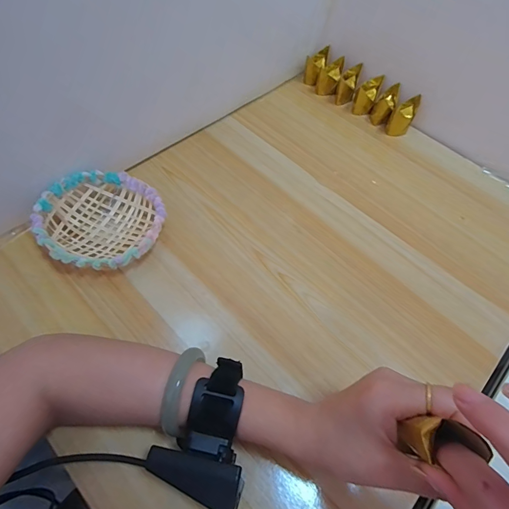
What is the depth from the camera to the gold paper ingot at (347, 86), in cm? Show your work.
Opposite edges: (353, 66), (341, 105)
Physical size across the view ~ 6.5 cm
Size in the image = sqrt((353 - 341)**2 + (105 - 66)**2) = 41 px
Focal length ~ 350 px
Depth = focal length * physical size / size in the image = 350 * 6.5 / 41 = 55.5 cm
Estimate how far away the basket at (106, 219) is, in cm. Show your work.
Opposite edges: (30, 218), (165, 218)
Physical size across the view ~ 14.6 cm
Size in the image = 165 - 30 = 135 px
Depth = focal length * physical size / size in the image = 350 * 14.6 / 135 = 37.9 cm
